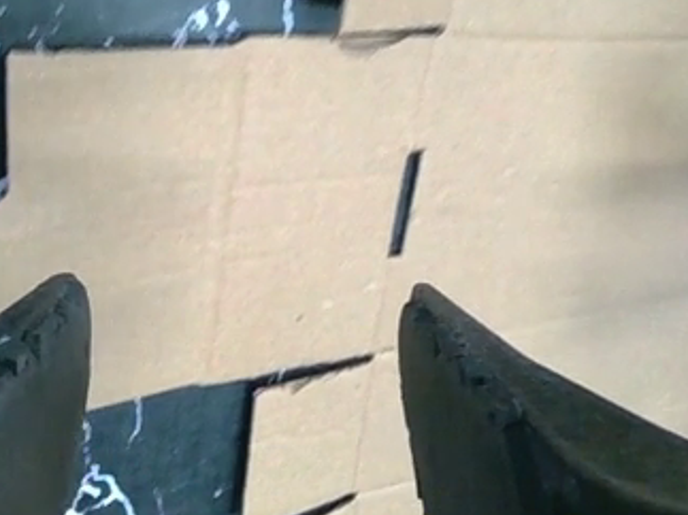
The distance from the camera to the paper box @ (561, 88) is 0.255 m.
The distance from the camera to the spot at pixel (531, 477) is 0.083 m.
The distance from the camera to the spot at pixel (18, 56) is 0.171 m.
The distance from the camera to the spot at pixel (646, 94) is 0.275 m.
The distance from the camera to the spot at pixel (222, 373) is 0.235 m.
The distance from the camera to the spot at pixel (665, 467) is 0.077 m.
